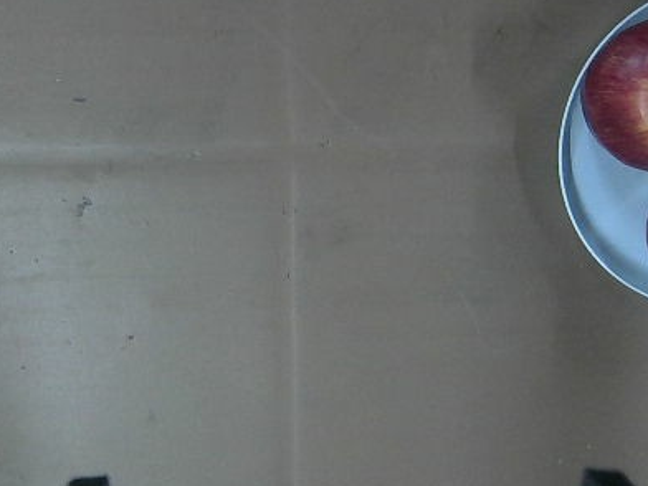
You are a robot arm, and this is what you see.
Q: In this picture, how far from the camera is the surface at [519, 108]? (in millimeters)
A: 437mm or so.
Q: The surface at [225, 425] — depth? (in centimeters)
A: Somewhere near 46.1cm.
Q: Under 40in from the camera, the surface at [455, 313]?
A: yes
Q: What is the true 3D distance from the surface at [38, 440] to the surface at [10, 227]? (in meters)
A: Roughly 0.130m.
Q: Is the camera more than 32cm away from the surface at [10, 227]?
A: yes
